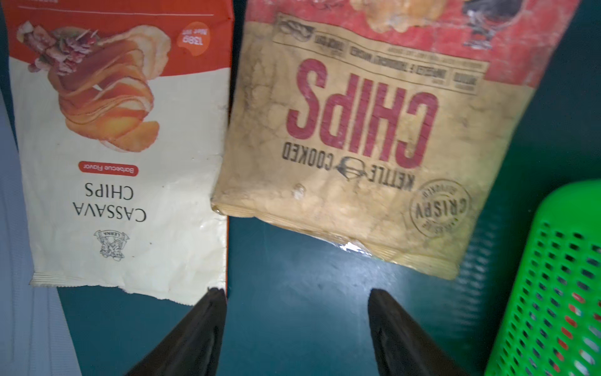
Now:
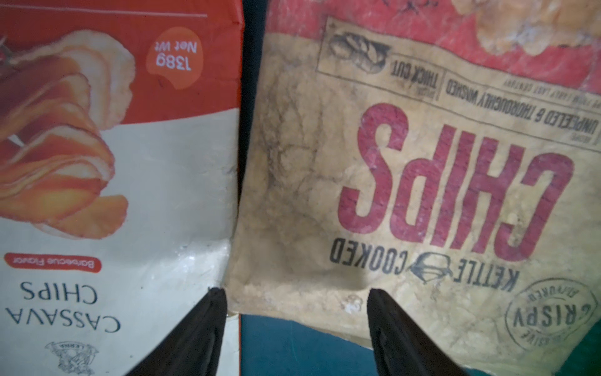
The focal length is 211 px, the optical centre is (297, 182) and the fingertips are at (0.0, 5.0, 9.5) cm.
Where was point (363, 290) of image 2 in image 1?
[305, 181]
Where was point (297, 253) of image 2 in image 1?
[262, 152]
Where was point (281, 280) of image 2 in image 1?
[252, 173]
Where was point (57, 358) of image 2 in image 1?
[100, 244]
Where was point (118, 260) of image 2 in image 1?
[149, 167]
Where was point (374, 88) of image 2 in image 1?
[305, 50]
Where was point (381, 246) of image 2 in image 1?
[315, 148]
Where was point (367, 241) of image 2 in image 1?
[305, 144]
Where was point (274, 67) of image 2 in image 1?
[248, 40]
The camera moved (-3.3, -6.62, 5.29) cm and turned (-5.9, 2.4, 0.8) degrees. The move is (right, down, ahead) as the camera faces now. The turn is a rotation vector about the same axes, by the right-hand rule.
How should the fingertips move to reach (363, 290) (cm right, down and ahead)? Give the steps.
Same point in image 1: (305, 181)
Lens distortion: small
With the camera's turn undone = (305, 181) rotated by (5.9, -2.4, -0.8) degrees = (296, 159)
Disparity in y = 159 - 290 = -131 px
Pixels from centre = 159 - 182 = -23 px
Depth = (focal length · move down - pixels from centre · move ahead) / disparity = (211 · (-6.62) - (-23) · 5.29) / (-131) = (-1396.82 - (-121.67)) / (-131) = -1275.15 / (-131) = 9.7 cm
Right of the camera ≈ 3.1 cm
Down from the camera ≈ 4.7 cm
Offset = (right, down, depth) - fingertips = (3.1, 4.7, 9.7) - (0.0, 5.0, 9.5) = (3.1, -0.3, 0.2) cm
Between the fingers? maybe
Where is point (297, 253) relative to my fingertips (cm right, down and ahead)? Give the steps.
Same point in image 1: (262, 152)
Lens distortion: small
With the camera's turn undone = (262, 152) rotated by (5.9, -2.4, -0.8) degrees = (251, 130)
Disparity in y = 130 - 253 = -123 px
Pixels from centre = 130 - 182 = -52 px
Depth = (focal length · move down - pixels from centre · move ahead) / disparity = (211 · (-6.62) - (-52) · 5.29) / (-123) = (-1396.82 - (-275.08)) / (-123) = -1121.74 / (-123) = 9.1 cm
Right of the camera ≈ 0.0 cm
Down from the camera ≈ 2.9 cm
Offset = (right, down, depth) - fingertips = (0.0, 2.9, 9.1) - (0.0, 5.0, 9.5) = (0.0, -2.1, -0.4) cm
Between the fingers? no
